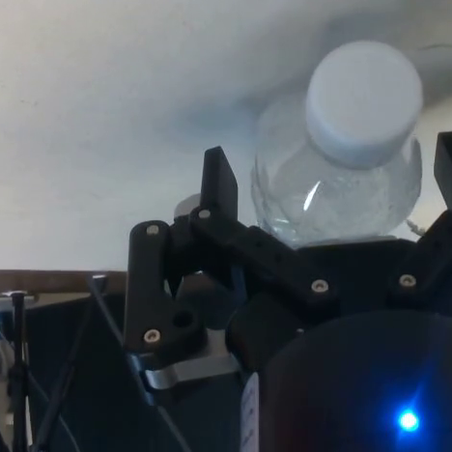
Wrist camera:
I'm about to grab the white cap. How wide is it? 3 centimeters.
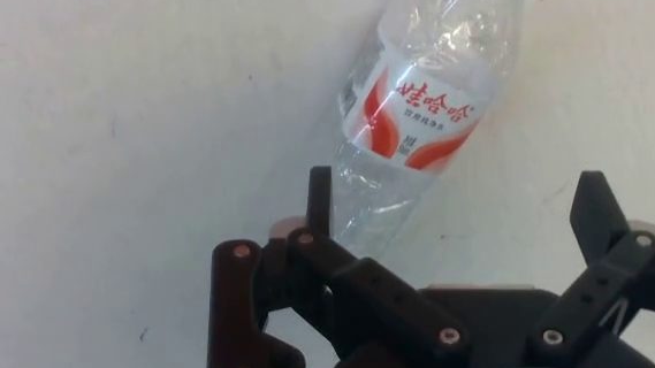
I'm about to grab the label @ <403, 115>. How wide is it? 4 centimeters.
